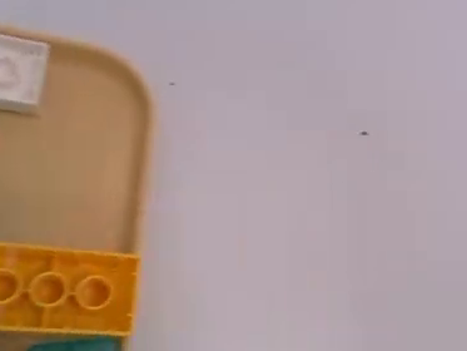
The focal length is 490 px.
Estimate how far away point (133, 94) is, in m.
0.241
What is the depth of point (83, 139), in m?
0.226
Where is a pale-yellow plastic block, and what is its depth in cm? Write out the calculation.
Pixel: (6, 286)
Edges: (36, 331), (44, 247)
Apparent size = √((44 - 36)² + (331 - 247)²) = 84 px
Real size ≈ 3.1 cm
Distance = focal length · real size / apparent size = 490 · 3.1 / 84 = 18.1 cm
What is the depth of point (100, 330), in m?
0.185
